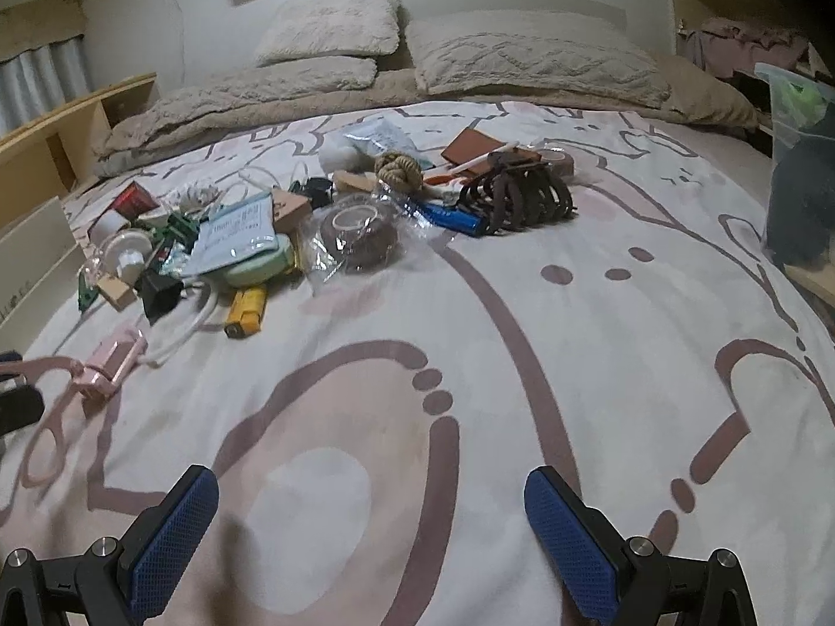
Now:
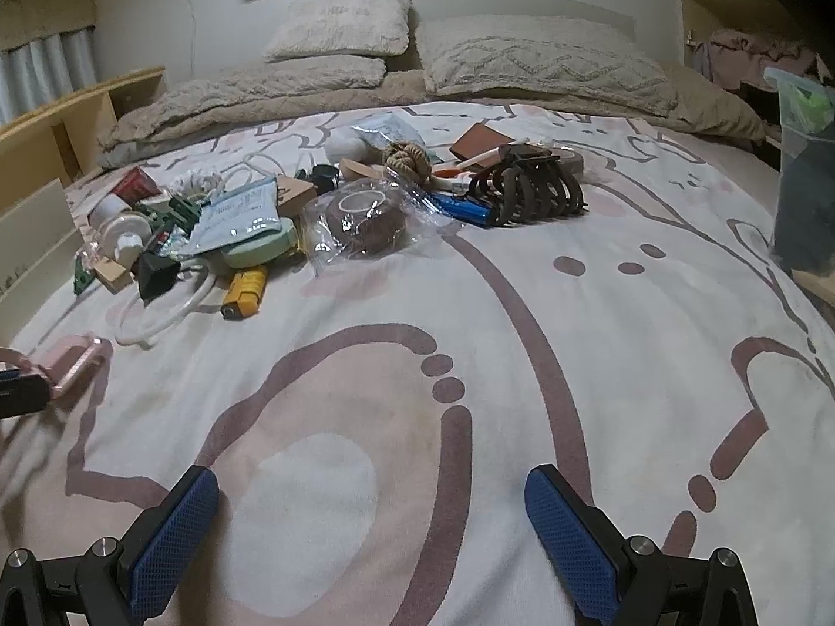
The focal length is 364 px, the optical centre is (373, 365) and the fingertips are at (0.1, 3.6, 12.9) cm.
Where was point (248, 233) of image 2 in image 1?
[246, 253]
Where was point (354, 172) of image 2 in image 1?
[347, 184]
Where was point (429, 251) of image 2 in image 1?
[421, 264]
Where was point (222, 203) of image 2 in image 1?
[220, 219]
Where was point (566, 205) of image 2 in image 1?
[555, 209]
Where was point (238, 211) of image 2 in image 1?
[236, 229]
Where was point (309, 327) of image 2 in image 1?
[308, 346]
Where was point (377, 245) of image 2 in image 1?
[370, 261]
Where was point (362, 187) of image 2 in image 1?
[355, 201]
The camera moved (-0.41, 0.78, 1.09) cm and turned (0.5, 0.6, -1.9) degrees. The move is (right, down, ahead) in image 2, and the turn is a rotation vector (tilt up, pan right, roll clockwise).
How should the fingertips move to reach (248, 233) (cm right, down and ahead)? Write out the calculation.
In image 1: (246, 253)
Lens distortion: too large to triangulate
Depth by eye: about 19.7 cm
Right of the camera: about -7.5 cm
Down from the camera: about -7.8 cm
From the fingertips = (right, down, depth) - fingertips = (-7.5, -7.8, 19.7) - (0.1, 3.6, 12.9) = (-7.6, -11.4, 6.8) cm
If I closed now, would that point be between the fingertips? no
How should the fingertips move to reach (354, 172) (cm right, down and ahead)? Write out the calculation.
In image 1: (347, 184)
Lens distortion: too large to triangulate
Depth by eye: about 25.7 cm
Right of the camera: about -1.5 cm
Down from the camera: about -15.2 cm
From the fingertips = (right, down, depth) - fingertips = (-1.5, -15.2, 25.7) - (0.1, 3.6, 12.9) = (-1.6, -18.8, 12.8) cm
If I closed now, would that point be between the fingertips? no
